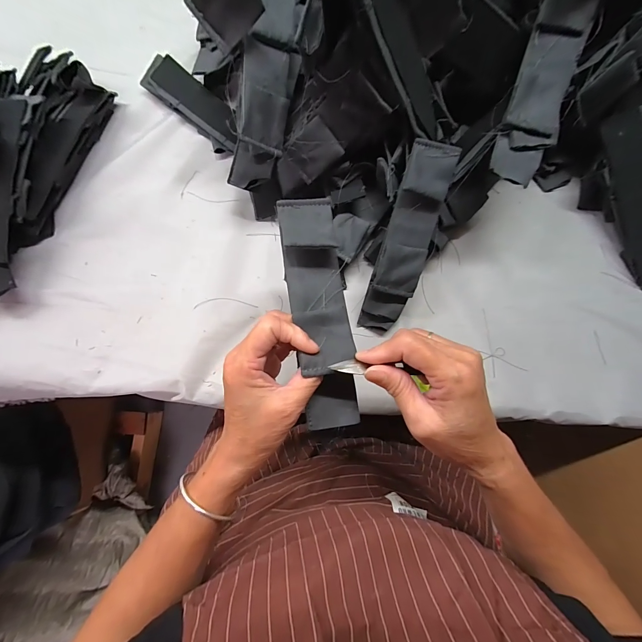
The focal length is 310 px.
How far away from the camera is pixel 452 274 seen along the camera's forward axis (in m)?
0.373

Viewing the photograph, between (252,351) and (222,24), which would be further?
(222,24)

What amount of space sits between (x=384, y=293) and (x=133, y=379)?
0.997 ft

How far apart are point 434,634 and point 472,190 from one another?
1.275ft

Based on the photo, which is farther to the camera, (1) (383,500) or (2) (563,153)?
(2) (563,153)

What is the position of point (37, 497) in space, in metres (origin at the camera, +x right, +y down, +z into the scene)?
(-0.575, 0.359, 0.624)

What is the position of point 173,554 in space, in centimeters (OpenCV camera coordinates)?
(-11.0, 17.5, 23.1)

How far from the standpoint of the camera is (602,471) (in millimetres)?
386

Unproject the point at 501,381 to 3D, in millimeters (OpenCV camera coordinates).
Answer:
(203, 68, 346)

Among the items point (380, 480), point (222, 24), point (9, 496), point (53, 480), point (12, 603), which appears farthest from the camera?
point (12, 603)

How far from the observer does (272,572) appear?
0.661ft

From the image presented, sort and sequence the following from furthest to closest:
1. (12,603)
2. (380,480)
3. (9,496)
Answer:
(12,603) > (9,496) > (380,480)

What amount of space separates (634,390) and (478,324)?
18.5cm

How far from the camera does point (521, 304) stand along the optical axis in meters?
0.364

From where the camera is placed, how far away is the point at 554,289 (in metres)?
0.369

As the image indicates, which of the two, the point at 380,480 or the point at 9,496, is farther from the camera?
the point at 9,496

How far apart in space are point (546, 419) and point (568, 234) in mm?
225

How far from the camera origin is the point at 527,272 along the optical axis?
0.374 meters

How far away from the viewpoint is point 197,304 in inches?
14.26

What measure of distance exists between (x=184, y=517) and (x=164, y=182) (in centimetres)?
37.7

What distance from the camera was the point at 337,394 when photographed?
261 millimetres

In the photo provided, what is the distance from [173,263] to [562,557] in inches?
18.27

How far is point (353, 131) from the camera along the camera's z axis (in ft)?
1.060
